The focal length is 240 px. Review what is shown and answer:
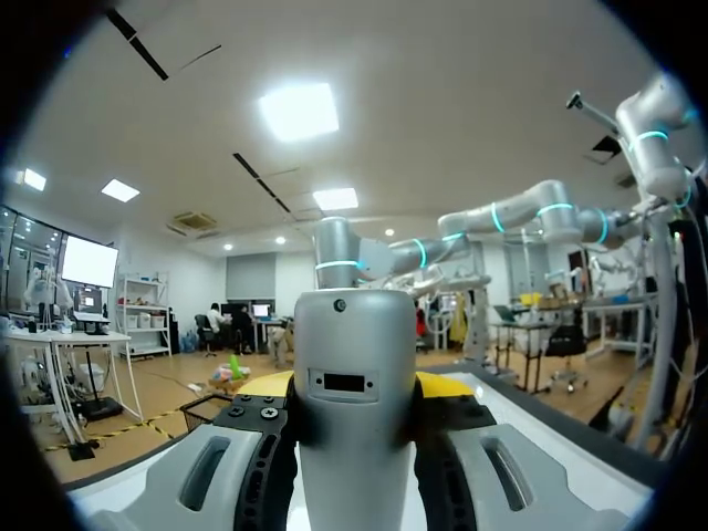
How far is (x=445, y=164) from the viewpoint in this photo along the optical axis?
101.13 inches

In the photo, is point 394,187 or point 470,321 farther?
point 394,187

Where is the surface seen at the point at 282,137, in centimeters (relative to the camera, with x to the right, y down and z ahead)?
(-73.0, -129.2, 186.8)

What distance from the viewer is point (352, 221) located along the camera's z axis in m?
4.180

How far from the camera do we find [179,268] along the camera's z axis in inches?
161.88

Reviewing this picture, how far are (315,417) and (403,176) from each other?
10.401ft

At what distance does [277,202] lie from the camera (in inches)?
133.50

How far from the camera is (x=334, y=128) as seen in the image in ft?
6.091

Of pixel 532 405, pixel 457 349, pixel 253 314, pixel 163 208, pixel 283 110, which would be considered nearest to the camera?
pixel 532 405

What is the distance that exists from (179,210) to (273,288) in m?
2.768

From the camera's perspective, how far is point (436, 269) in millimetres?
1626

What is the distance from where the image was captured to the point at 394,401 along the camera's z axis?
0.074m

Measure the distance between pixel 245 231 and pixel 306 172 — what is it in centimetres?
234.0

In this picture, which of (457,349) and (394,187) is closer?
(394,187)

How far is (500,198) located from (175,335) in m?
6.806

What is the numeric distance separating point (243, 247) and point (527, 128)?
18.384 ft

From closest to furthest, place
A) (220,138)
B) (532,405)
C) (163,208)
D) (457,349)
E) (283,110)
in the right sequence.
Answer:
(532,405) < (283,110) < (220,138) < (163,208) < (457,349)

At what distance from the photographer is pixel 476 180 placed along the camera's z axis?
2.893 m

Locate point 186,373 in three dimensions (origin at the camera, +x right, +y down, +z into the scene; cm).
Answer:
(-256.6, 147.5, 254.0)

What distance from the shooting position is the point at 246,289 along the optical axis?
509.9 cm

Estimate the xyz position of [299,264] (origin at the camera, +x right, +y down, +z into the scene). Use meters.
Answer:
(-1.382, -0.205, 5.252)

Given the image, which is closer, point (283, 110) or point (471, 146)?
point (283, 110)

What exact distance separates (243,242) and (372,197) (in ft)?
9.928
